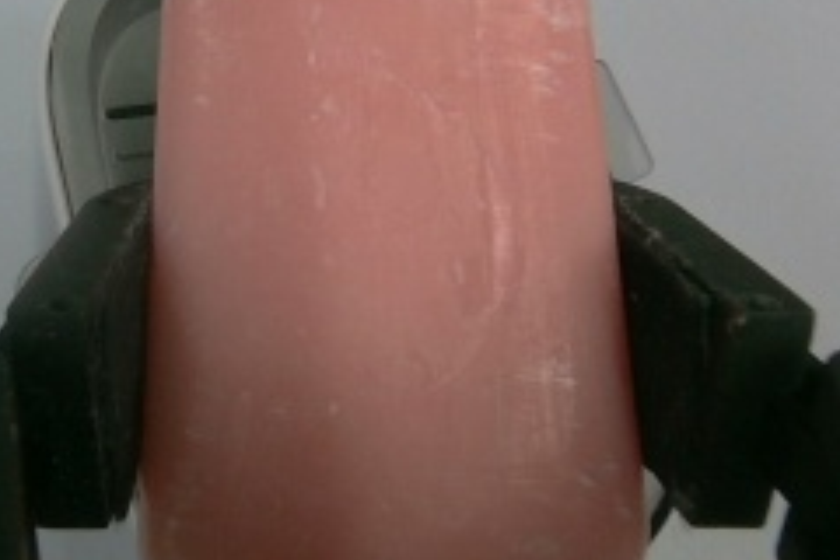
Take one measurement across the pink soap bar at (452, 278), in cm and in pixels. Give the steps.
Real size ≈ 5.0 cm
Endpoints: (152, 278), (617, 278)
Size in the image = 617 - 152 = 465 px
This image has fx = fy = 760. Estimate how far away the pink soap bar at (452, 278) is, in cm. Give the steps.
Distance = focal length * real size / size in the image = 760 * 5.0 / 465 = 8.2 cm
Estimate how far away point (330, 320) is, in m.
0.080
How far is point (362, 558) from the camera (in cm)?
7.5
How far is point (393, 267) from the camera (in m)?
0.081
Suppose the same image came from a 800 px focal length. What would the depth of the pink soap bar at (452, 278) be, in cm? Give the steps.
Distance = focal length * real size / size in the image = 800 * 5.0 / 465 = 8.6 cm
